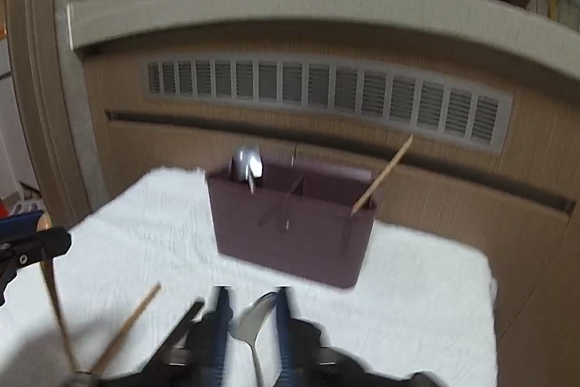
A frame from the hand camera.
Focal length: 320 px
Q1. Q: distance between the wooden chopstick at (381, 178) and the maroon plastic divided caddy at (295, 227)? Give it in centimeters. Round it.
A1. 11 cm

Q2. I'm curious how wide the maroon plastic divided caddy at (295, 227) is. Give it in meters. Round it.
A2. Looks like 0.18 m.

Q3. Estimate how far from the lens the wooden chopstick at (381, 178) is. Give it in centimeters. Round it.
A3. 32 cm.

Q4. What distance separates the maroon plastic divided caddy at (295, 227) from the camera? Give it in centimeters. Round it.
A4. Looks like 31 cm.

